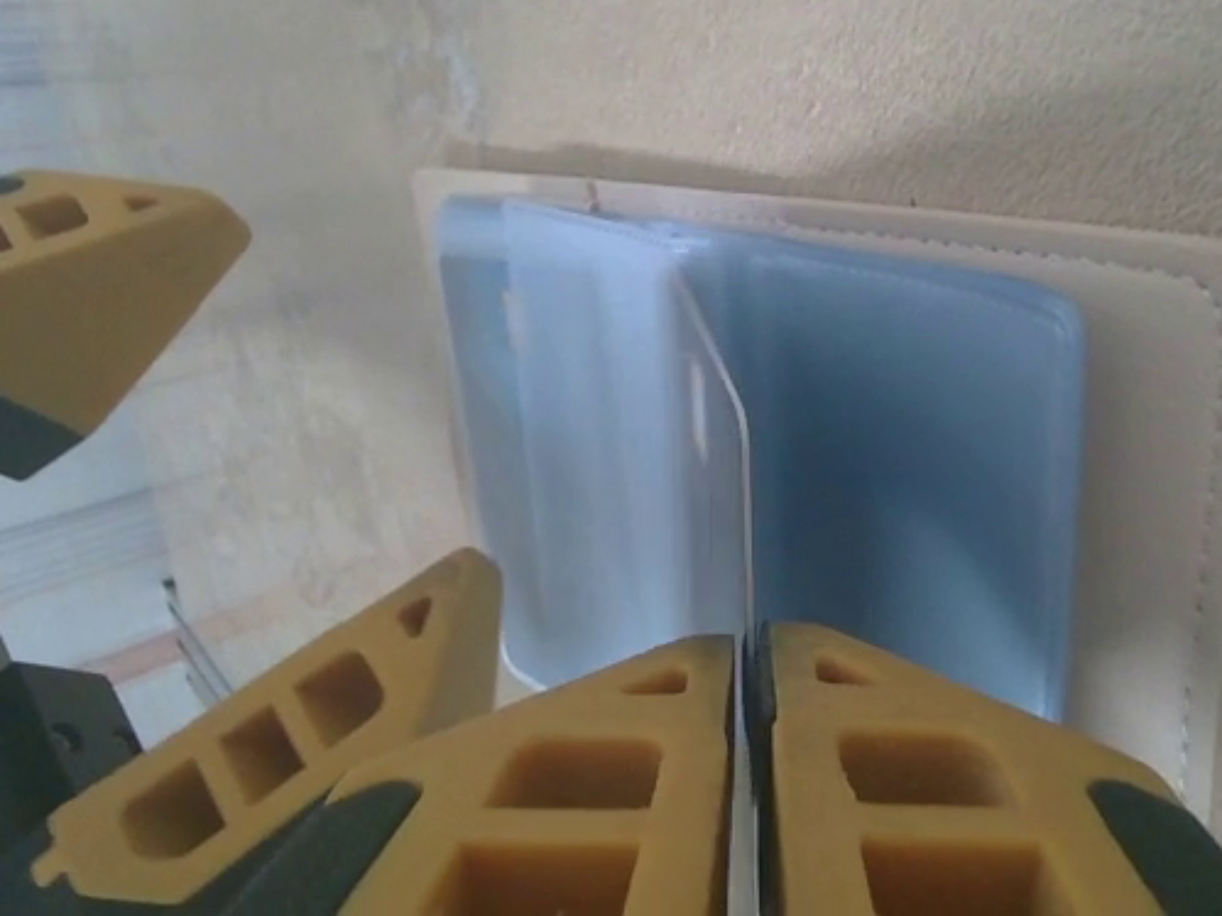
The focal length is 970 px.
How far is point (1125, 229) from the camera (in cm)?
9.2
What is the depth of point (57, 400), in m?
0.199
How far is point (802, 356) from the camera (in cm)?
12.4
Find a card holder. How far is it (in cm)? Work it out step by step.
Position in the image: (730, 429)
Edges: (741, 626), (766, 239)
Apparent size = √((766 − 741)² + (626 − 239)²) = 388 px
Physical size ≈ 5.7 cm
Depth = focal length × physical size ÷ apparent size = 970 × 5.7 ÷ 388 = 14.2 cm
